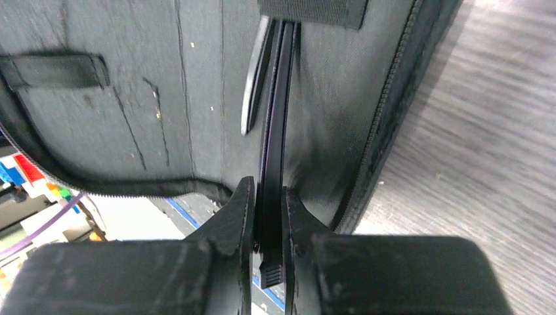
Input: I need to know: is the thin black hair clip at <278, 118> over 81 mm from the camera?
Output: yes
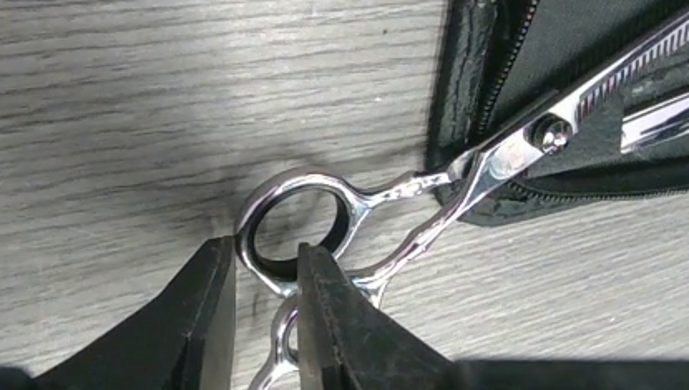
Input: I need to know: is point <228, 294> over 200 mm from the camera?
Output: no
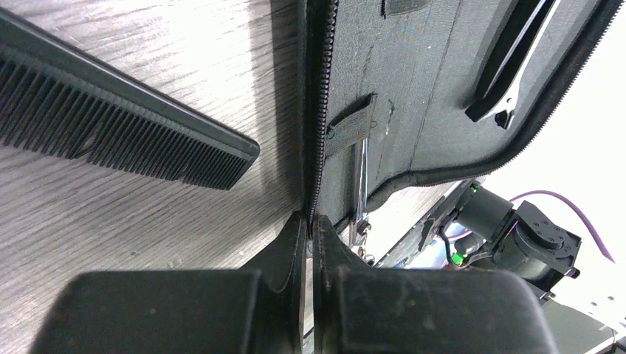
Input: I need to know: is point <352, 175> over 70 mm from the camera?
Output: yes
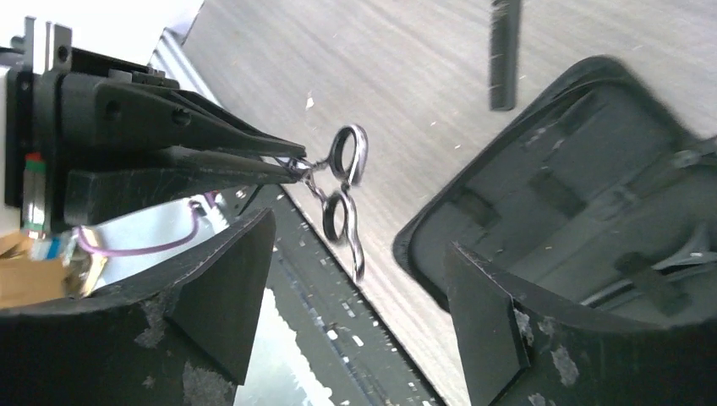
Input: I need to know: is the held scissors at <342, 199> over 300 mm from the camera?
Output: no
